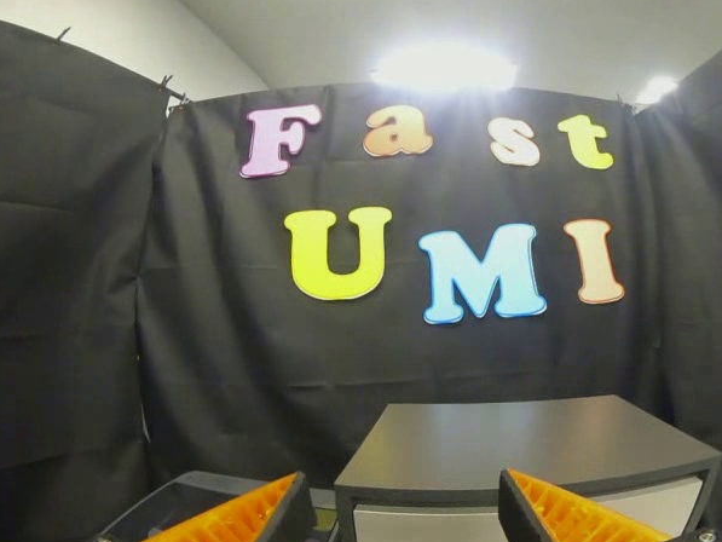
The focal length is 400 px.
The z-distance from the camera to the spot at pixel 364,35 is 91 inches.
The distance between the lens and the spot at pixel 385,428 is 18 inches.
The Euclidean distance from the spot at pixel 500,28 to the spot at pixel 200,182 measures 90 inches.
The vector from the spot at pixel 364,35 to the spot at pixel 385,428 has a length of 111 inches.
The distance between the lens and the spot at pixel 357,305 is 44 inches.
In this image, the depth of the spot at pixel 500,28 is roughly 82 inches.
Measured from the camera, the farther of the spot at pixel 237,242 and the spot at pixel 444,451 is the spot at pixel 237,242.
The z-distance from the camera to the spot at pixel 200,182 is 47 inches.
